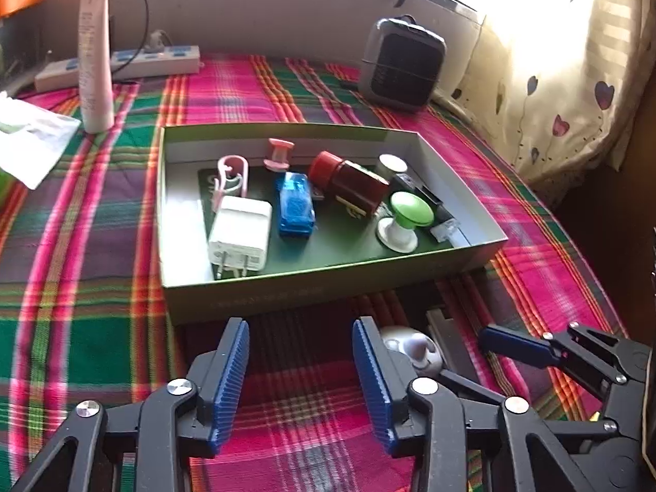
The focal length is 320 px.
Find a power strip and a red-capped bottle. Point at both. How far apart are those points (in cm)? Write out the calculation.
Power strip: at (120, 67), depth ≈ 33.3 cm
Red-capped bottle: at (349, 183), depth ≈ 22.2 cm
Gap in the image plane ≈ 34.3 cm
Depth gap = 33.3 − 22.2 = 11.1 cm
Total distance = √(gap in the image plane² + depth gap²) = √(34.3² + 11.1²) = 36.1 cm
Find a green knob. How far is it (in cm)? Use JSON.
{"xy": [410, 209], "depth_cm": 20.6}
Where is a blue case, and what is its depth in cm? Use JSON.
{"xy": [296, 204], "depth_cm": 20.8}
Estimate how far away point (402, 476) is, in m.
0.119
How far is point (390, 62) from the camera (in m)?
0.375
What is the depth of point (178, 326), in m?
0.153
